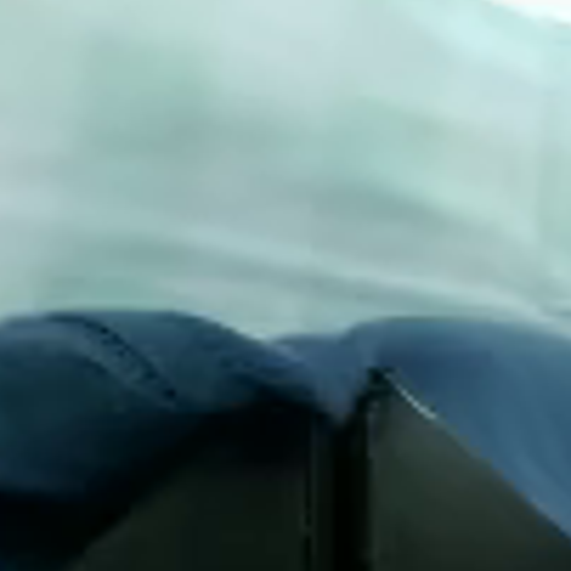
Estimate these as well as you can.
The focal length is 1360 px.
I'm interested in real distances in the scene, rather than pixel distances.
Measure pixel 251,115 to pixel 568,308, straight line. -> 4.7 in
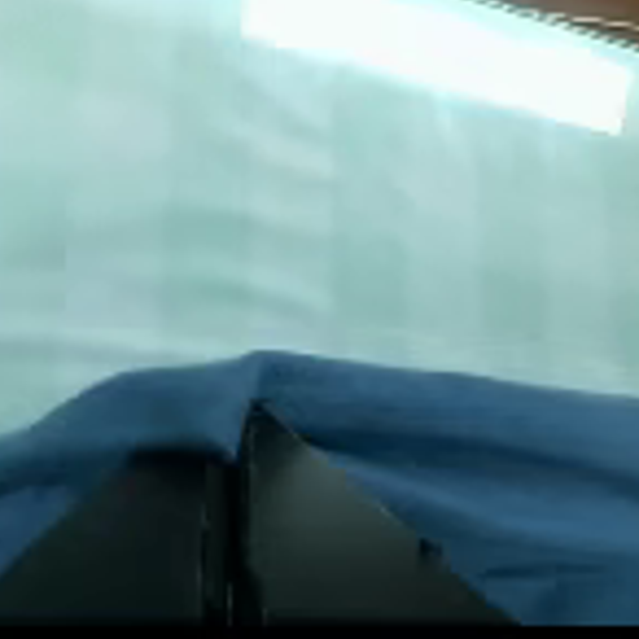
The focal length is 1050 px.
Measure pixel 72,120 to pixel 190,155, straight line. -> 2.1 in
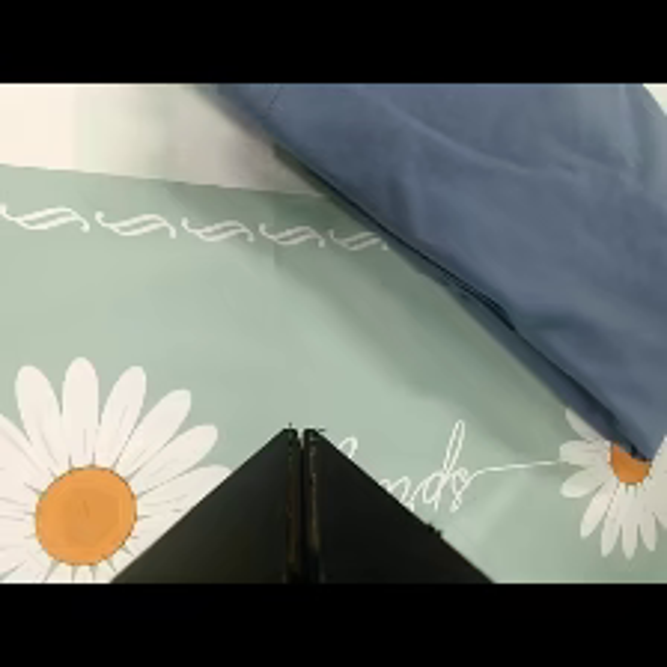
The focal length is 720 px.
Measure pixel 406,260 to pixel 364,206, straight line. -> 1.3 in
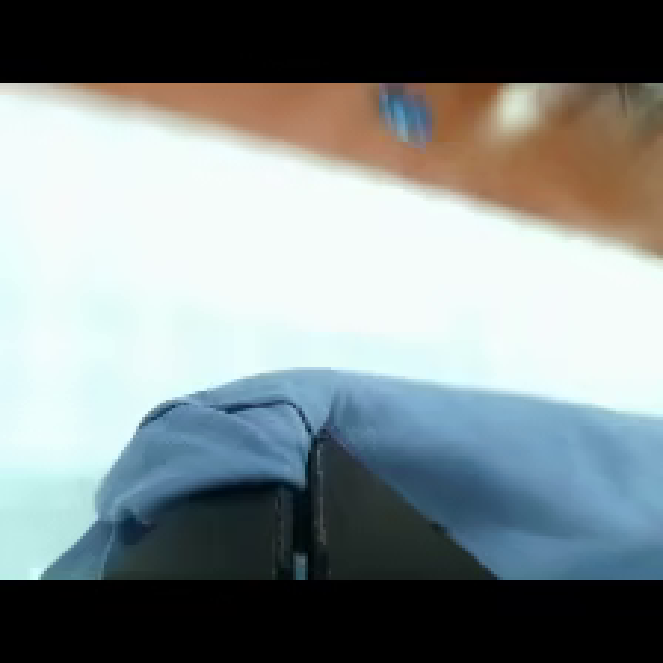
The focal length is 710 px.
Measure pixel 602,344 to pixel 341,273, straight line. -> 14.5 in
